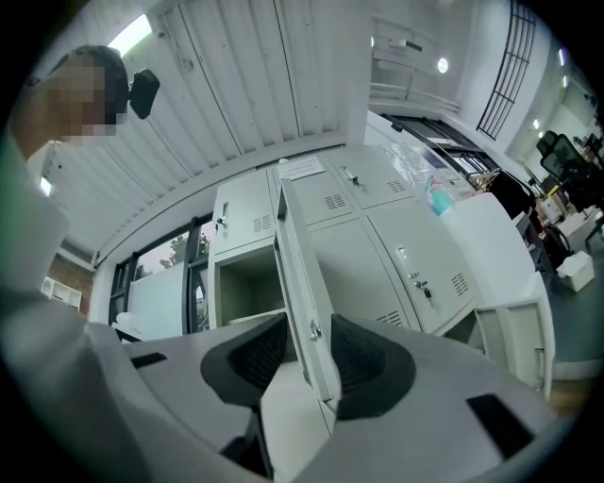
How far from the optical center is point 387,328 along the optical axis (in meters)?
0.07

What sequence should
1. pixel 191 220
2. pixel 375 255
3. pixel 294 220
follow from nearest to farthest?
pixel 294 220 < pixel 375 255 < pixel 191 220

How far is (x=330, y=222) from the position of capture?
0.50 meters

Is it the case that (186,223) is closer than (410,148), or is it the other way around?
(410,148)

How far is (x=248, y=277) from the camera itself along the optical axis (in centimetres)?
71.8

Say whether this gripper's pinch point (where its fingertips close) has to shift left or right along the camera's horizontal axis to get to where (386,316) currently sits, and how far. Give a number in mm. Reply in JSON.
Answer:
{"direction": "right", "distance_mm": 233}

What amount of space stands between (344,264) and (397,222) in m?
0.26

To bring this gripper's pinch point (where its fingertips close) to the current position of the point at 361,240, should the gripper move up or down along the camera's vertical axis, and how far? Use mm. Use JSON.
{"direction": "up", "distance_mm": 63}

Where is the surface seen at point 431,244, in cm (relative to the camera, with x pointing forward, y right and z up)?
(40.2, 44.3, -0.5)

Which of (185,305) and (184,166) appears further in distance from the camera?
(184,166)

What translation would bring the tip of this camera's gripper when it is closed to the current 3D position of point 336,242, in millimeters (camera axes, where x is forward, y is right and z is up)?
(357, 111, 54)

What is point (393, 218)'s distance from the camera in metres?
0.47

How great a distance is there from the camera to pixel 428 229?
16.95 inches

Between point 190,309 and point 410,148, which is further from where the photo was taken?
point 190,309

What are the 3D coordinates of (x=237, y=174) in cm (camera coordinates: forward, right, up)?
(144.7, -77.1, 79.1)

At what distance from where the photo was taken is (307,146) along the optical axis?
4.800 ft

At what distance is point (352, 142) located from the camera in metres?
1.47

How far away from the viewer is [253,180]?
2.201 feet

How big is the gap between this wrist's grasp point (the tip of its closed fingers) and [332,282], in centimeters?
31.9

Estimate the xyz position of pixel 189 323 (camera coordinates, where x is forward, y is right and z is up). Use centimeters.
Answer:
(104.7, -112.0, -77.5)

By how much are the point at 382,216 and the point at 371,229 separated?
0.08 metres

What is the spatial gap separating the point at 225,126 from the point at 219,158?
385mm

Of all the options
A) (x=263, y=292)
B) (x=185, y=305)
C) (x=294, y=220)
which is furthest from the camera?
(x=185, y=305)

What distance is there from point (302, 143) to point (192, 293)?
2043 mm

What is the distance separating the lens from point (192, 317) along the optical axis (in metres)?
1.08

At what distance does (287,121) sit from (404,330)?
1.90 metres

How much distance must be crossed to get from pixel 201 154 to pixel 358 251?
1.93 m
